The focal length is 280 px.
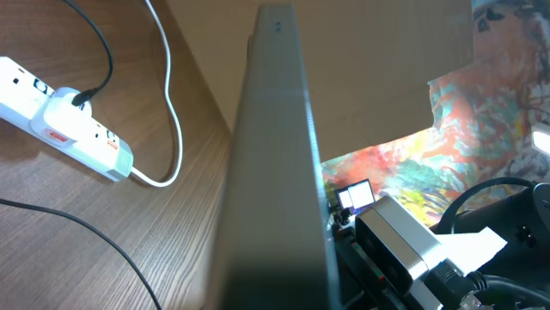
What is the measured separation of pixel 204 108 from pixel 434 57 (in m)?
0.697

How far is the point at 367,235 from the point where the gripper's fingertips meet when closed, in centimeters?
7.5

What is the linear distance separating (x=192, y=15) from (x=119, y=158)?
56.5 centimetres

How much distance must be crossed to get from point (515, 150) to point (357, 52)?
2.642m

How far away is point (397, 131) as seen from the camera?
36.54 inches

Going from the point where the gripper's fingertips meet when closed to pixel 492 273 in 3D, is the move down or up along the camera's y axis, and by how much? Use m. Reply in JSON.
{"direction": "down", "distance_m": 0.043}

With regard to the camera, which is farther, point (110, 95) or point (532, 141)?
point (532, 141)

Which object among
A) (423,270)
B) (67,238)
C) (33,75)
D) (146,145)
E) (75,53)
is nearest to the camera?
(423,270)

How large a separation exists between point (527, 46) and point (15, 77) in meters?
3.323

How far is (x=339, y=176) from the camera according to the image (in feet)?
8.609

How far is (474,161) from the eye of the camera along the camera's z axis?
2564 mm

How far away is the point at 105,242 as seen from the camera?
0.385 metres

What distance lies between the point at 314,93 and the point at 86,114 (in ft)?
2.154

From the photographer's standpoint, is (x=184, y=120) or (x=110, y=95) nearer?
(x=110, y=95)

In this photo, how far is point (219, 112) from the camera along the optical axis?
0.924m

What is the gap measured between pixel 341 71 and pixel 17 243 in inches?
31.56

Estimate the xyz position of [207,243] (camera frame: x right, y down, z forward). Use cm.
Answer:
(-15.4, 19.7, 62.7)

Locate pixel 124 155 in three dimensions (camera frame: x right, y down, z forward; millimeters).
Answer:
(-236, -1, 433)

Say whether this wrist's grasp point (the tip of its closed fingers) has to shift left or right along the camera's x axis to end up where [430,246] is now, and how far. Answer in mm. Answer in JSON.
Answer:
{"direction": "right", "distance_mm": 76}

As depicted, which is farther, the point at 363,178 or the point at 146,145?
the point at 363,178

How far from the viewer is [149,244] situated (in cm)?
46.1

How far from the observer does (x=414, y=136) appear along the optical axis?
251.3 cm

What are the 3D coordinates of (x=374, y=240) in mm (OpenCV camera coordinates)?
(52, 44, 145)

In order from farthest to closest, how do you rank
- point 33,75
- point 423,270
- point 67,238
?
point 33,75 → point 67,238 → point 423,270

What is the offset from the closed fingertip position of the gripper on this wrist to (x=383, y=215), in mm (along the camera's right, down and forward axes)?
(58, -2, 53)

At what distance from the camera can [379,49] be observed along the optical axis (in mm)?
807

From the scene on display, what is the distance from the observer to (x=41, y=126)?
30.7 cm
